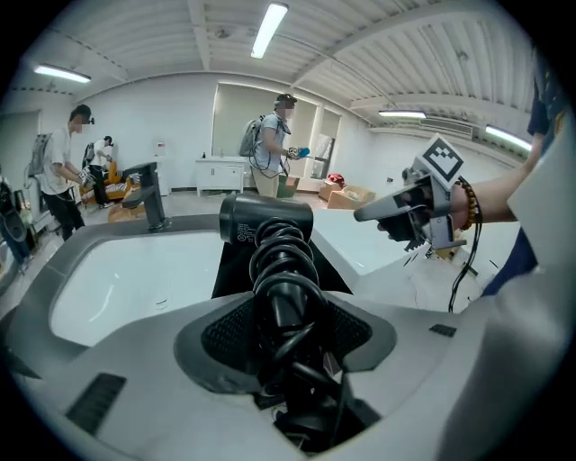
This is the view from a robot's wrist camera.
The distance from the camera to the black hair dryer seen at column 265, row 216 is 0.15 meters.
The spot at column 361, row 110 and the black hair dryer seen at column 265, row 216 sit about 5.05 meters from each other.
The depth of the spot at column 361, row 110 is 2.99 meters.
